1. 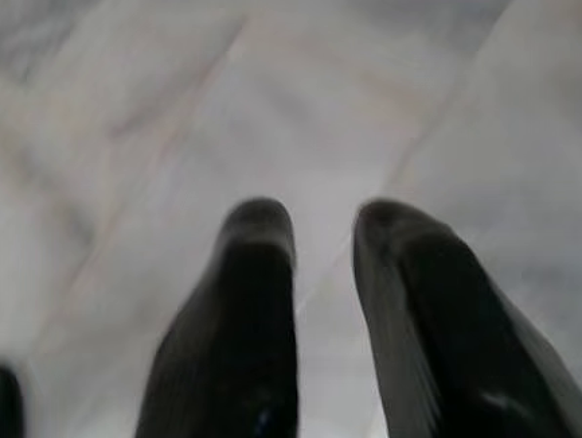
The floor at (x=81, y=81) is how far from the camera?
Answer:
Approximately 713 mm.
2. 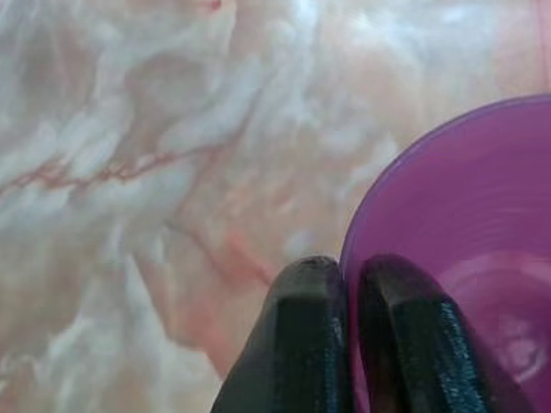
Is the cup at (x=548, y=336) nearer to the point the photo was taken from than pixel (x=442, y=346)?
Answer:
no
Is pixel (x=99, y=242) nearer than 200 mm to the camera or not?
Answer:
no
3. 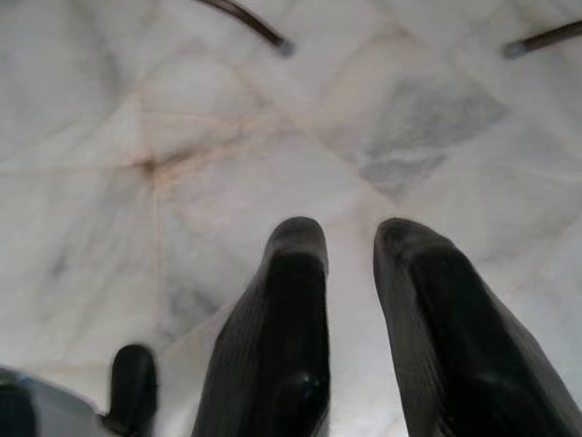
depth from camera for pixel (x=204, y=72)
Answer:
Maybe 762 mm.
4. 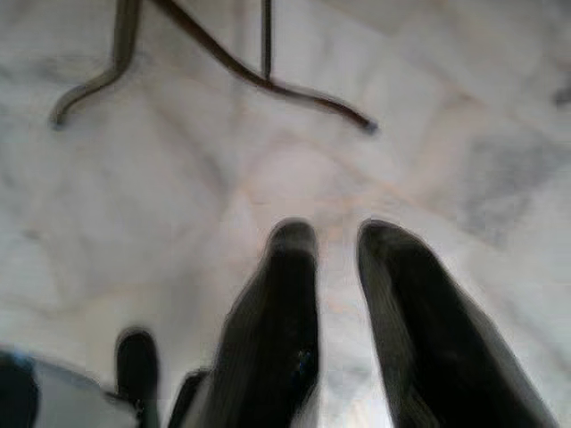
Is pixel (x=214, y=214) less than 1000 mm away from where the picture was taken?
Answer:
yes
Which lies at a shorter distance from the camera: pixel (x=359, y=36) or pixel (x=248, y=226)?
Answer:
Pretty sure it's pixel (x=248, y=226).
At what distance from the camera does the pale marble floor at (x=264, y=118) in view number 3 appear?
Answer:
Depth: 727 mm.
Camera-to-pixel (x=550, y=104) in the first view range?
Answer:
I'd estimate 795 mm.
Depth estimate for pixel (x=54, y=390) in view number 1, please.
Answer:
Roughly 608 mm.
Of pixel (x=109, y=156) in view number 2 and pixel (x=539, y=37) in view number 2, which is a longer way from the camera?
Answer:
That would be pixel (x=109, y=156) in view number 2.
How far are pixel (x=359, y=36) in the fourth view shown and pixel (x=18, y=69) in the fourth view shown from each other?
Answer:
Just about 765 mm.
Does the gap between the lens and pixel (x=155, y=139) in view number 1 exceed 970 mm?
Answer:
no
